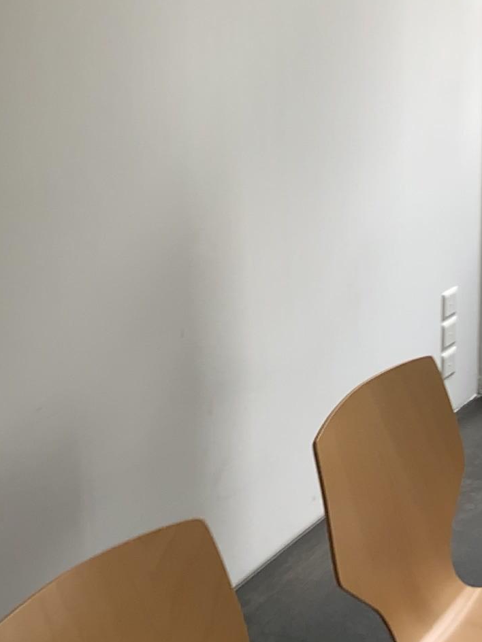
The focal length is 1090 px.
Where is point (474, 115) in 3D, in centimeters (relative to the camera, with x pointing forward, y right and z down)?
(321, 70, -62)

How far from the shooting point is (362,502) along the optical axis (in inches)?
68.4

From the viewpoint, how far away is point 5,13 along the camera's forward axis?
181 cm

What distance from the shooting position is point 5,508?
2.06 meters

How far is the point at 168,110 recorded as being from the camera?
2181mm

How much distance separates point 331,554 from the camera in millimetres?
1727

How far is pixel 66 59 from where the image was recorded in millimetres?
1936

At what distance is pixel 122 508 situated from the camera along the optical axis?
2335mm

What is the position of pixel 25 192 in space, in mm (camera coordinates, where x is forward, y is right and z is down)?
(1932, -384, -230)

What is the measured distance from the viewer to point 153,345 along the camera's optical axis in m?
2.31

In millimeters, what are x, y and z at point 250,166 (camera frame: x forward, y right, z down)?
(2434, 21, -349)

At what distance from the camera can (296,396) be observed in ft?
9.12
